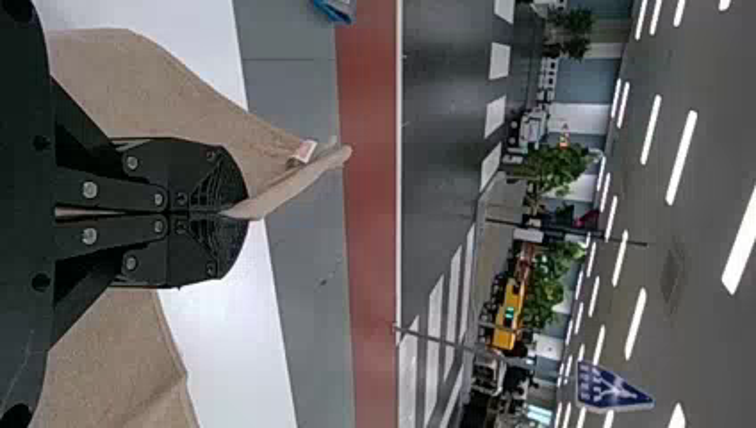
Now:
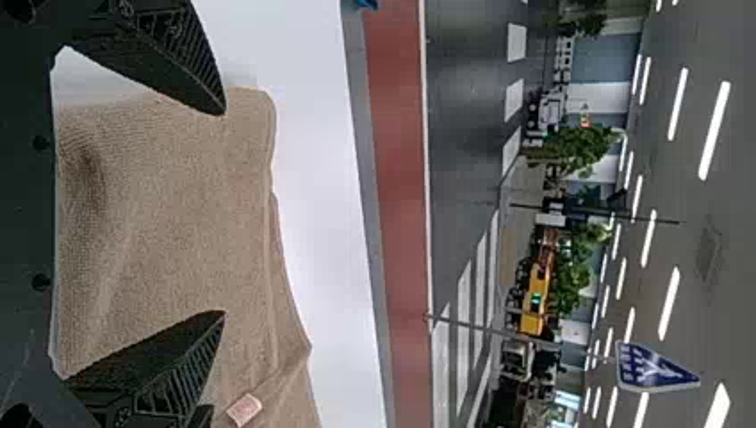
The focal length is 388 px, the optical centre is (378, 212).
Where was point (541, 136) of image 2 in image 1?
[521, 153]
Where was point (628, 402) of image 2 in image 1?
[594, 419]
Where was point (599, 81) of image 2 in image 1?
[582, 102]
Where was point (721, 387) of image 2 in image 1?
[678, 407]
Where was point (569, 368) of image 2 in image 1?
[541, 382]
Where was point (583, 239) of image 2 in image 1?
[560, 256]
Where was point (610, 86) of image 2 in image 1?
[592, 108]
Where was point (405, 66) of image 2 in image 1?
[380, 80]
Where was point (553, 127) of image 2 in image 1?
[533, 145]
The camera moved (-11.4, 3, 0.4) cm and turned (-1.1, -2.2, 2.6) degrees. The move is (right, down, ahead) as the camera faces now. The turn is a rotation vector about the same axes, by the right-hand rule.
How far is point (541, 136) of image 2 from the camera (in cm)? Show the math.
Same point in image 1: (521, 153)
Lens distortion: small
With the camera's turn undone = (521, 153) rotated by (1.1, 2.2, -2.6) degrees = (536, 138)
Parallax in x = 536 − 541 = -5 px, too small to triangulate
Estimated depth ≈ 835.0 cm
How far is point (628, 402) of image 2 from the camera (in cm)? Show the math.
Same point in image 1: (594, 419)
Lens distortion: small
With the camera's turn undone = (594, 419) rotated by (1.1, 2.2, -2.6) degrees = (621, 404)
Parallax in x = 621 − 628 = -7 px, too small to triangulate
Estimated depth ≈ 657.1 cm
